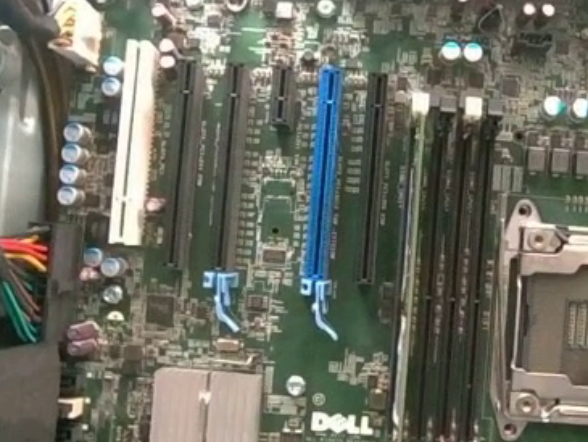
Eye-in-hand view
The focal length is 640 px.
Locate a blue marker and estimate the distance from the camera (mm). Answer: no blue marker in this image
